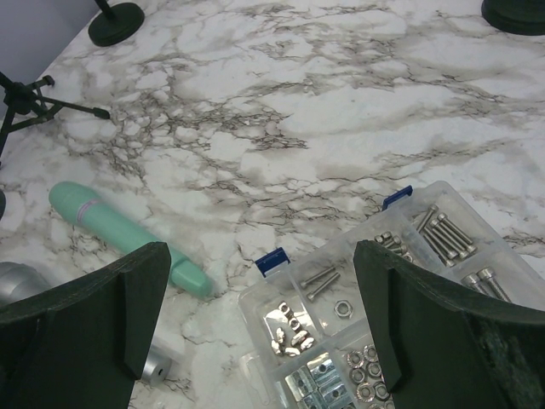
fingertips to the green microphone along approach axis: 16 centimetres
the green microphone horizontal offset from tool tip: Left by 21 centimetres
